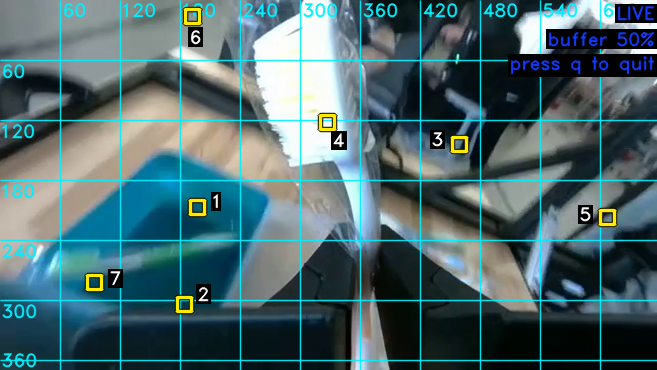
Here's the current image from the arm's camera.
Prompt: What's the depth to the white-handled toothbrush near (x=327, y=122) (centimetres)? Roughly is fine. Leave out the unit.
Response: 8

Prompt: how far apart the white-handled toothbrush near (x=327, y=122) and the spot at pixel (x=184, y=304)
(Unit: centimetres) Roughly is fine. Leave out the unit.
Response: 29

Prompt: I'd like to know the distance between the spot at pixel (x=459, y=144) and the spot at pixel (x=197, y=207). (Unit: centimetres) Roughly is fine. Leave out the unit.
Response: 197

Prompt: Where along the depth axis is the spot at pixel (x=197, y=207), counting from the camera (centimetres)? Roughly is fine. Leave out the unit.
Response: 39

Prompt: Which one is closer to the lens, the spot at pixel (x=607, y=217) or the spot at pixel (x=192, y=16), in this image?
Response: spot at pixel (x=607, y=217)

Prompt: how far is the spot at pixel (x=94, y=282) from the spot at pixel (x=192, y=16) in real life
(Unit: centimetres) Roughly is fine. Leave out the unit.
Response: 376

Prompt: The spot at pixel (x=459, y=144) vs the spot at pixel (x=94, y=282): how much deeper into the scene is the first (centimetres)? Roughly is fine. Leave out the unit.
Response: 179

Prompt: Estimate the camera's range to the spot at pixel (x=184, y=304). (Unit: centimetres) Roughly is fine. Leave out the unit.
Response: 31

